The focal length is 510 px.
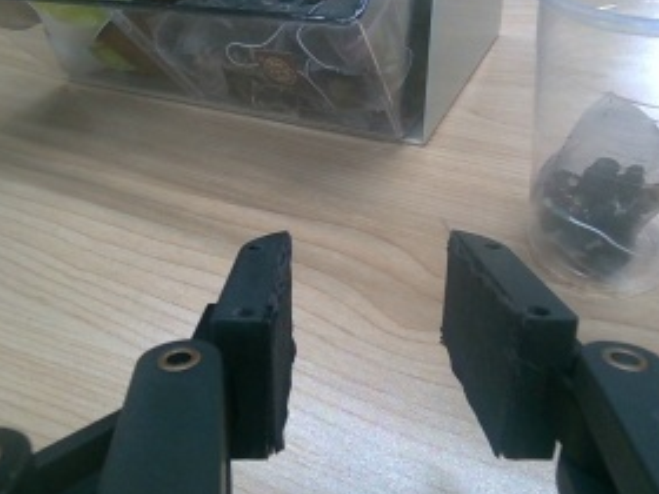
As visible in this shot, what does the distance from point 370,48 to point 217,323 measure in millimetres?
142

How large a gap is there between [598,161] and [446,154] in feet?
0.33

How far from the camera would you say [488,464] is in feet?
0.46

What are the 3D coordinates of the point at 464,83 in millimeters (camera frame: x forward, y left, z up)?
(271, -72, 87)

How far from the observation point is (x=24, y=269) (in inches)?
8.60

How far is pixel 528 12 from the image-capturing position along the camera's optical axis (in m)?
0.33

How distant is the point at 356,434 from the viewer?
0.490 ft

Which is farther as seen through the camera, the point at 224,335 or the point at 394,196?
the point at 394,196

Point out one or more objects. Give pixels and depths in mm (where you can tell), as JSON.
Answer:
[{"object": "clear plastic cup", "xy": [641, 139]}, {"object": "dark tea bag", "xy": [606, 203], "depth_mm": 151}]

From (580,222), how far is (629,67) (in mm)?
58

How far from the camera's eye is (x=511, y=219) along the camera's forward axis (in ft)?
0.66

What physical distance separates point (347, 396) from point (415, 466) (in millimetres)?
29

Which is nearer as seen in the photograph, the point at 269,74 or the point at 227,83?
the point at 269,74

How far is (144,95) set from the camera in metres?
0.32

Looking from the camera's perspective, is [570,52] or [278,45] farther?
[278,45]

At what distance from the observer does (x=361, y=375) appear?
0.16 meters

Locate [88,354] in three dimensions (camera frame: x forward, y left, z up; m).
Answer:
(0.183, 0.086, -0.038)

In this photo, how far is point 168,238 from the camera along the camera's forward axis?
0.22 m
